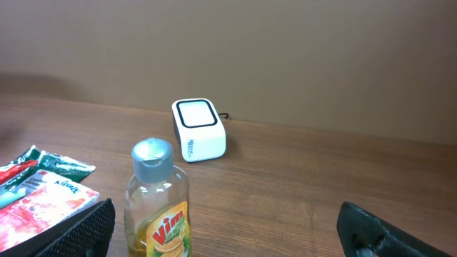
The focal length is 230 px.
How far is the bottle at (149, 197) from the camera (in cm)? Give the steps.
Real size ~ 5.2 cm
Endpoints: (125, 199), (187, 196)
Apparent size = sqrt((187 - 125)**2 + (199 - 196)**2) = 62 px
Depth = focal length * real size / apparent size = 230 * 5.2 / 62 = 19.3 cm
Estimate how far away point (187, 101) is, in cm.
50.0
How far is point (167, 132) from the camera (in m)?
0.558
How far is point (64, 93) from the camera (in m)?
0.714
